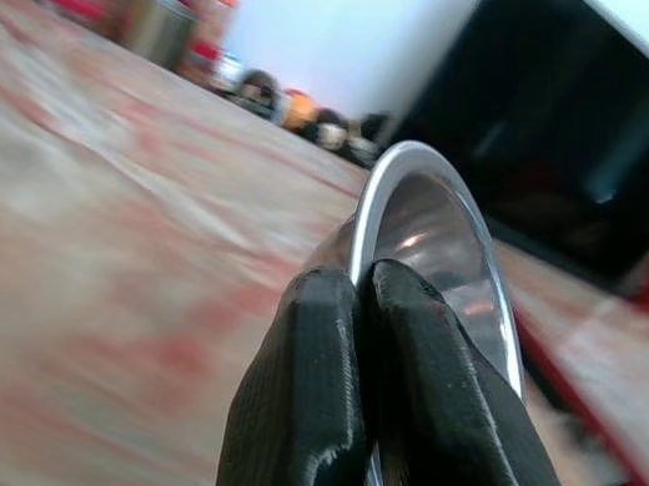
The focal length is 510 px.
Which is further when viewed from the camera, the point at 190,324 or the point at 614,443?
the point at 614,443

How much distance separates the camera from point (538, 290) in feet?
2.44

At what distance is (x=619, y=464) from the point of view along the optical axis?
1.340ft

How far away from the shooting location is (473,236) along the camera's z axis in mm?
184

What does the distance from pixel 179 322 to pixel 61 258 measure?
0.07 meters

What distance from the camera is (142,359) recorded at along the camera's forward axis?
0.749ft

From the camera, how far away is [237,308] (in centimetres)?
30.4

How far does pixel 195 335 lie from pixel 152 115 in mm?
311

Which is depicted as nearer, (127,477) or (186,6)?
(127,477)

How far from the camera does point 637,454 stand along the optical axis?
440 millimetres

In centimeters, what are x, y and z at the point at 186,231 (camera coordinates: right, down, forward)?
(-9.5, -0.8, 34.8)

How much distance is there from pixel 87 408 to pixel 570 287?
81.9 cm

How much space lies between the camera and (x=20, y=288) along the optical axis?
0.23 meters

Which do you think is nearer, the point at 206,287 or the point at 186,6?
the point at 206,287

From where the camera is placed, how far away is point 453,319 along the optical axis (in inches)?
2.87

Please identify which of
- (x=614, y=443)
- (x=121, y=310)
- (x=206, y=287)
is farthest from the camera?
(x=614, y=443)

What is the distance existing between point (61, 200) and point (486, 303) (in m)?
0.25

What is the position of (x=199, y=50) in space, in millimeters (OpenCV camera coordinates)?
(-282, -434, 1137)

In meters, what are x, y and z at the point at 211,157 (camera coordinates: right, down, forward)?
(-0.109, -0.082, 0.487)

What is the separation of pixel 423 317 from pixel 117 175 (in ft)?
1.11

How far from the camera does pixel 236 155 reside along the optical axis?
53.5 centimetres

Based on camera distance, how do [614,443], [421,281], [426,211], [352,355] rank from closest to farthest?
[352,355]
[421,281]
[426,211]
[614,443]
